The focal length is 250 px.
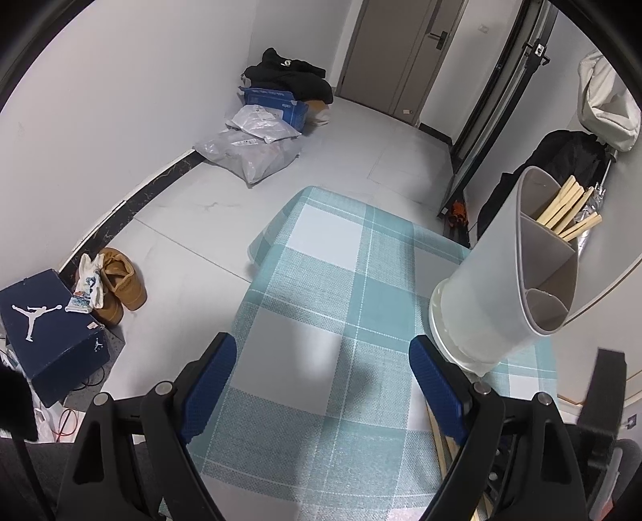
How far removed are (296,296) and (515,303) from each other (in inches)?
7.01

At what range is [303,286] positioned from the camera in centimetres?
22.5

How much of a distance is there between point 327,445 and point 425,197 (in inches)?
50.94

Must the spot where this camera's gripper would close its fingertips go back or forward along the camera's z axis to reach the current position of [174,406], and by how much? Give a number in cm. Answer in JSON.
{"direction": "back", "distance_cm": 7.0}

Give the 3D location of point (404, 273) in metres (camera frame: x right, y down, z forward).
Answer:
(0.094, -0.001, 0.266)

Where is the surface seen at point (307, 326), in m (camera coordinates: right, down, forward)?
(-0.011, 0.044, 0.204)

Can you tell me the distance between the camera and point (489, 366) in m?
0.189

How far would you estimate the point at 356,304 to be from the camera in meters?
0.228

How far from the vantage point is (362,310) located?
226 mm

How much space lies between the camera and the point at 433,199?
1197mm

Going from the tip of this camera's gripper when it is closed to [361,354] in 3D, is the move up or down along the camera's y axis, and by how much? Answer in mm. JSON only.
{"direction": "down", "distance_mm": 34}

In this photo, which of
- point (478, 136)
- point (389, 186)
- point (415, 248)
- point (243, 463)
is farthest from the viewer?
point (478, 136)

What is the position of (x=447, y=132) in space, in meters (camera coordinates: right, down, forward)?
(1.233, -1.376, 1.884)

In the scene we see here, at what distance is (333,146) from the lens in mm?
1281

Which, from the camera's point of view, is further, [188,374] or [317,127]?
[317,127]

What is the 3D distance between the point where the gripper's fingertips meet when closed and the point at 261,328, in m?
0.078

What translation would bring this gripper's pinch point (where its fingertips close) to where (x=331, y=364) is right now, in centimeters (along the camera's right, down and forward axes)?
(0.9, 3.8, 5.9)

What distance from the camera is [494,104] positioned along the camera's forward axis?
1088mm

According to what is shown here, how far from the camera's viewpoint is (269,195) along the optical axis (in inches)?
36.23

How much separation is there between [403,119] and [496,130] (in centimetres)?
164.0

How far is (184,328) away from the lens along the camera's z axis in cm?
57.1

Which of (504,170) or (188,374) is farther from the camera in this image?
(504,170)

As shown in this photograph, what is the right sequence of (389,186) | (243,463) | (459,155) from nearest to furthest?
(243,463), (389,186), (459,155)

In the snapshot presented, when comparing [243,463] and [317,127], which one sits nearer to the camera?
[243,463]

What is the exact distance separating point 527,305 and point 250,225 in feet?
2.662

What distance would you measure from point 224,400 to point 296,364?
63mm
